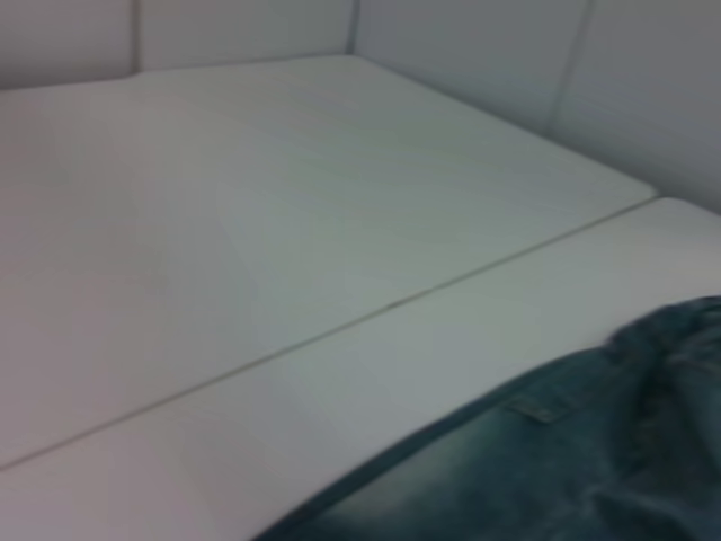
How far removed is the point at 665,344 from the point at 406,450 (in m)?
0.219

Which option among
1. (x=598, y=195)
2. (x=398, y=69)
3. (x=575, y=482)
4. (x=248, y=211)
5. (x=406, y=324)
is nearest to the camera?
(x=575, y=482)

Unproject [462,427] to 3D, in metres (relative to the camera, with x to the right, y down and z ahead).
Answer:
(0.068, 0.097, 0.433)

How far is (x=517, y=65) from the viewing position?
3.299ft

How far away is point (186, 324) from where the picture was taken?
1.641 ft

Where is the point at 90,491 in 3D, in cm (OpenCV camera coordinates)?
(-13.9, 11.5, 36.7)

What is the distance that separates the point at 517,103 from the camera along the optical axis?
1022mm

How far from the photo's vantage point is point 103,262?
55.4 centimetres

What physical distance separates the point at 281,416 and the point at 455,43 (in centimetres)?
80.2

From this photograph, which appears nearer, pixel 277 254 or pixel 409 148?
pixel 277 254

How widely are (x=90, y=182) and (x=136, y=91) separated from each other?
281 millimetres

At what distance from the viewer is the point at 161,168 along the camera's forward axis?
71.8 cm

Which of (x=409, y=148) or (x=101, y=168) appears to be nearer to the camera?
(x=101, y=168)

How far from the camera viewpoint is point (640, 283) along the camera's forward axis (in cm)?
65.5

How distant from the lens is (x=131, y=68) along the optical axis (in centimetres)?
95.8

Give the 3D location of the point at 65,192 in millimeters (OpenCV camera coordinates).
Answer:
(-267, -76, 643)

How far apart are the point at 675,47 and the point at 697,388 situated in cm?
55.8

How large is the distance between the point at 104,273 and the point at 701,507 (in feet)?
1.442

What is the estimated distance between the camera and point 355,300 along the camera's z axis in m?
0.559

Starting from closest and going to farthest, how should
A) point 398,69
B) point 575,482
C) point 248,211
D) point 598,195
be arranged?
point 575,482 < point 248,211 < point 598,195 < point 398,69

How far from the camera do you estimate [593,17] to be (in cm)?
90.9

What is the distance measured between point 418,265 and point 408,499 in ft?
0.916
